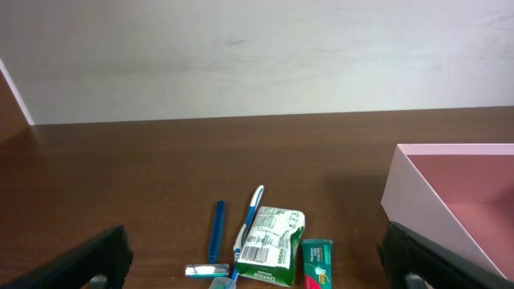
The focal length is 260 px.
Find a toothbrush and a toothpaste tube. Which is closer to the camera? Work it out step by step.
Toothbrush: pixel (259, 191), depth ≈ 37.4 cm
Toothpaste tube: pixel (316, 247), depth ≈ 28.3 cm
Comparison: 28.3 < 37.4
Closer: toothpaste tube
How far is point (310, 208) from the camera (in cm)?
34.8
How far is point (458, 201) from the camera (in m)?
0.341
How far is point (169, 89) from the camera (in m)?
0.602
